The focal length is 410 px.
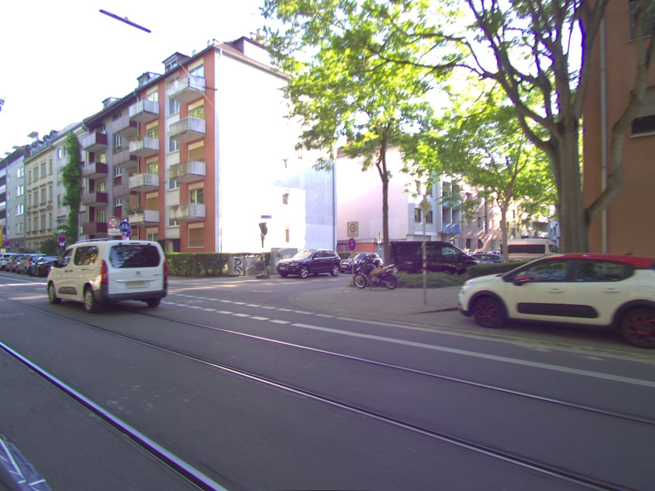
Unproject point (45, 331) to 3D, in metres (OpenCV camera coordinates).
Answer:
(-5.42, 1.60, 7.85)

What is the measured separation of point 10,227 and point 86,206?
36066 millimetres

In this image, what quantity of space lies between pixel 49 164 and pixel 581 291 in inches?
2387

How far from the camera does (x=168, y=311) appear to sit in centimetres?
1053

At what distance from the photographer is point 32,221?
5690 centimetres

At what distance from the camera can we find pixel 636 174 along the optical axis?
39.6 feet

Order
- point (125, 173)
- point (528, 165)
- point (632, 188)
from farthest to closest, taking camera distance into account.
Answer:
1. point (125, 173)
2. point (528, 165)
3. point (632, 188)

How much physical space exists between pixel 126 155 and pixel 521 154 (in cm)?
3045

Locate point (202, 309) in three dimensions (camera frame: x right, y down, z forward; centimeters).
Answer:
(-338, 169, 1100)

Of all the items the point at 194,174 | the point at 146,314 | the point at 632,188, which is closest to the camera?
the point at 146,314

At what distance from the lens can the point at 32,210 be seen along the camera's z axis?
187ft

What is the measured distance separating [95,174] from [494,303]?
40918mm

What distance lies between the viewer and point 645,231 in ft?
39.7

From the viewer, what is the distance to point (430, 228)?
42.7 metres

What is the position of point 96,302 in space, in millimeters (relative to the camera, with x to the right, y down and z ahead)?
(-5619, 1363, 9943)

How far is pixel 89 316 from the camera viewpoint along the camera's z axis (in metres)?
9.75

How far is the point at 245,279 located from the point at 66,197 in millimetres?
35472

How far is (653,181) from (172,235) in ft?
93.1

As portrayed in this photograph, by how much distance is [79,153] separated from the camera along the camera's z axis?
43880mm

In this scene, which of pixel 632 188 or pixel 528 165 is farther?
pixel 528 165

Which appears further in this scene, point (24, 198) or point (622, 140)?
point (24, 198)

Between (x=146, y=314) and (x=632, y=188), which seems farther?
(x=632, y=188)

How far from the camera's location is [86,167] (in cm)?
4250
